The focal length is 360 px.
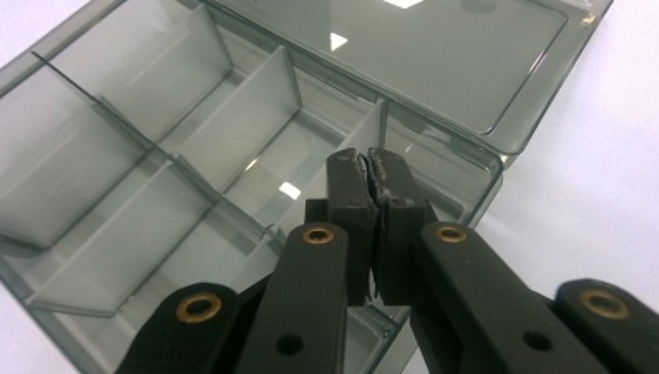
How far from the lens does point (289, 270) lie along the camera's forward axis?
65 millimetres

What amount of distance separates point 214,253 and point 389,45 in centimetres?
13.9

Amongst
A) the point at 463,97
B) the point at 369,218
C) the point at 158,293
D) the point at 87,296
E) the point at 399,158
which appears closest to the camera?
the point at 369,218

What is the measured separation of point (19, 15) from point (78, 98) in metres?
0.107

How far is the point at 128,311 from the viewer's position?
0.497ft

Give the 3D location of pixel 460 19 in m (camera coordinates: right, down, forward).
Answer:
(0.073, -0.093, 0.198)

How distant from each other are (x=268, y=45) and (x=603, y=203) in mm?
160

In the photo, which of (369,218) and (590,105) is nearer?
(369,218)

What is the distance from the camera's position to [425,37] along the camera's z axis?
0.641 feet

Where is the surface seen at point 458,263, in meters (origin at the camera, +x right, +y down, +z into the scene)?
(0.024, 0.014, 0.066)

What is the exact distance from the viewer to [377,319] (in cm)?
14.0

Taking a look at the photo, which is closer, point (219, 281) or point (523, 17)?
point (219, 281)

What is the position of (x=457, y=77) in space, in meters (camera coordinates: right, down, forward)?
(0.065, -0.056, 0.182)

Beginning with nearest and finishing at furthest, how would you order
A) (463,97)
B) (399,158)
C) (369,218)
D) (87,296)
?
(369,218) < (399,158) < (87,296) < (463,97)

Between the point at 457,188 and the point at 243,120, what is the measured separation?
0.320ft

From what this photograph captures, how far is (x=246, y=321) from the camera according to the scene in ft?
0.207

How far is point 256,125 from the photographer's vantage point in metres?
0.162

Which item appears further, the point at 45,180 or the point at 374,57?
the point at 374,57

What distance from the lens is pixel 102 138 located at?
0.158 meters

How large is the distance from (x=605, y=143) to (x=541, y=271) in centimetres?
7.1

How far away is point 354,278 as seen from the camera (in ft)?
0.276

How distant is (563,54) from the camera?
18.0cm

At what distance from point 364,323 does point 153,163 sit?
0.412 feet
